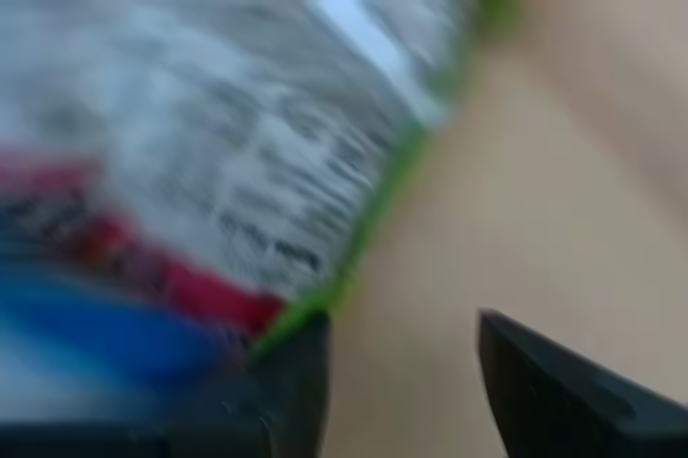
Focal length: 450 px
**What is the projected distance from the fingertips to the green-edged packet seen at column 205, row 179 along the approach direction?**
17 millimeters

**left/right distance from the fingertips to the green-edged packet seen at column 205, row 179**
52 millimeters left

